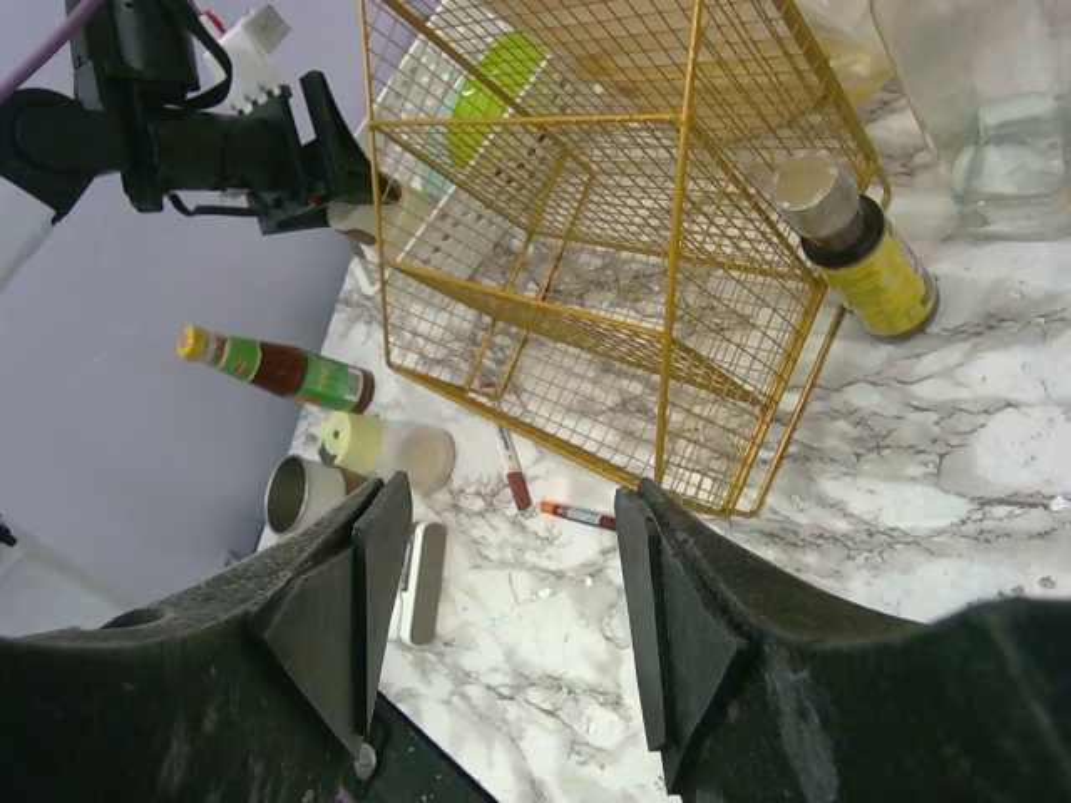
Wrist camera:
Say someone nudges the sauce bottle at pixel column 288, row 372 straight toward the middle of the picture. Would it slide right or left?
=> Right
If the sauce bottle at pixel column 288, row 372 were pushed directly toward the centre of the photo, which way would it move in the image, right or left?
=> Right
